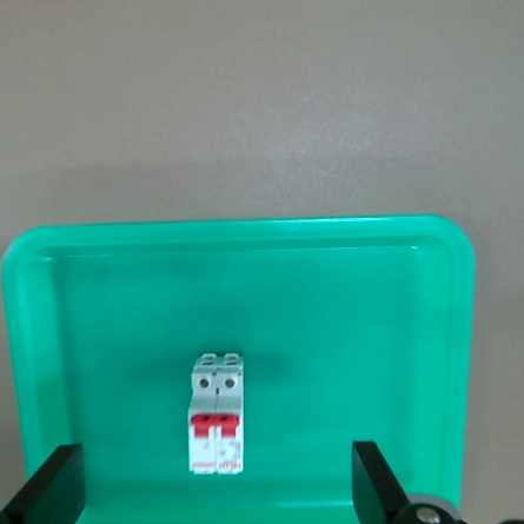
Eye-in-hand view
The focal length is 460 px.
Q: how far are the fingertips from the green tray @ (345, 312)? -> Approx. 8.0 inches.
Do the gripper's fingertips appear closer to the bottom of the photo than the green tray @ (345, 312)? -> Yes.
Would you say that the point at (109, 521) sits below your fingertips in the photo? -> Yes.
